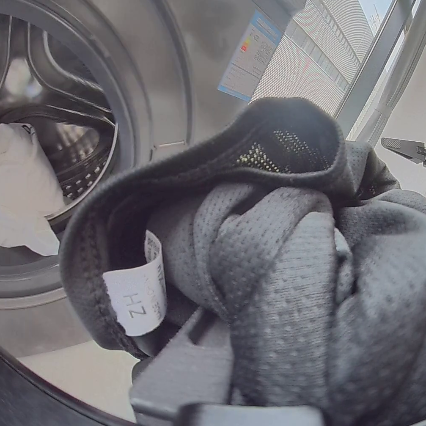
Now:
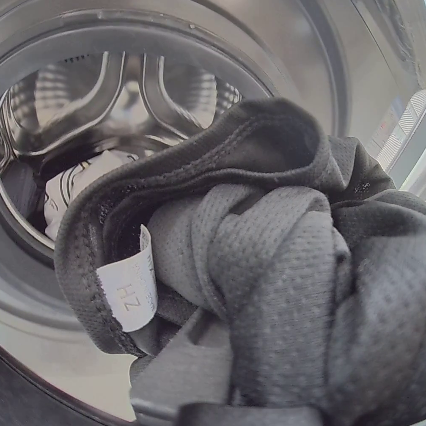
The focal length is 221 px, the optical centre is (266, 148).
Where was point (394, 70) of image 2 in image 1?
out of view
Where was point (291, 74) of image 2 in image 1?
out of view
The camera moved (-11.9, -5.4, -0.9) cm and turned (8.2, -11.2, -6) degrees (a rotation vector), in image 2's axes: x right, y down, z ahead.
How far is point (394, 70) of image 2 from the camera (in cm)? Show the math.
Match in image 1: out of view, so can't triangulate
Depth ≈ 24.6 cm
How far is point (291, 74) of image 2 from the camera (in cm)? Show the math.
Match in image 1: out of view, so can't triangulate
Depth ≈ 18.0 cm
